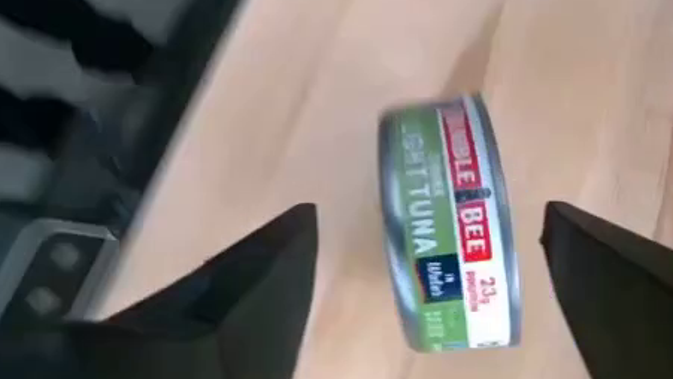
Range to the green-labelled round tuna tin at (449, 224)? 129 mm.
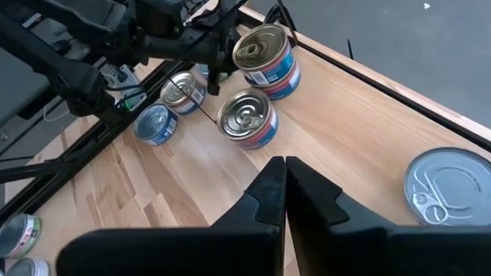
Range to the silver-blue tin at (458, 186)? 267 mm.
